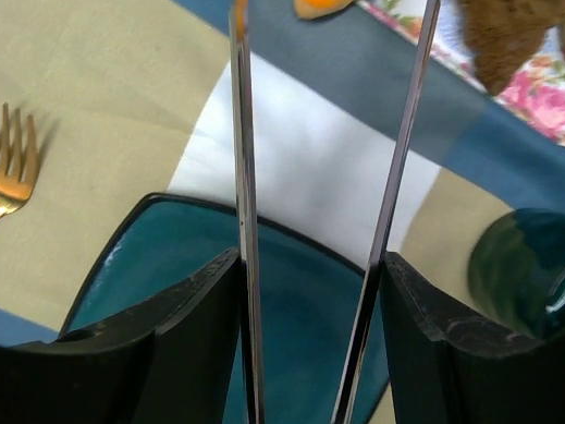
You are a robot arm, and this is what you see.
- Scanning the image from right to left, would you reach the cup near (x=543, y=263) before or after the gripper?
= before
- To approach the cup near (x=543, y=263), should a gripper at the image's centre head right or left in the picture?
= right
